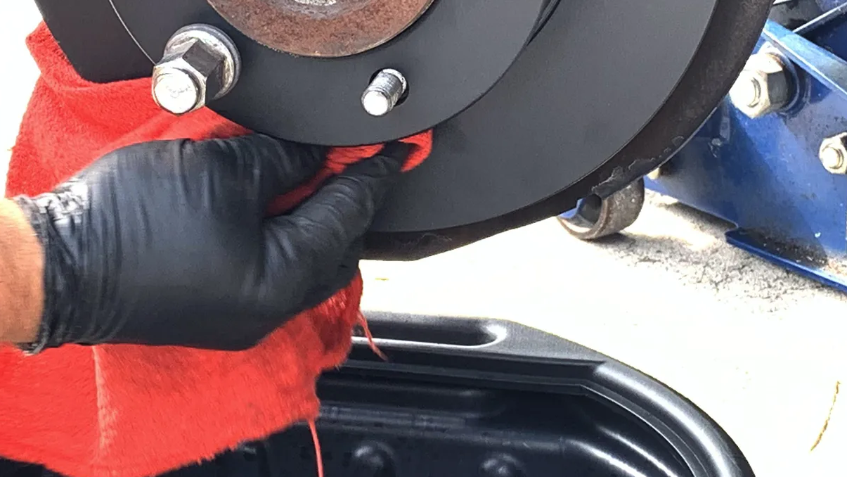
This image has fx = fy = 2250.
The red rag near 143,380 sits 0.968 metres from the camera.
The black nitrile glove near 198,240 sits 0.928 metres from the camera.
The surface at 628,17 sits 0.918 metres from the camera.
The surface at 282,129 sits 0.943 metres from the camera.
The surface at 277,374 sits 0.975 metres from the camera.
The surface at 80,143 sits 1.012 metres from the camera.
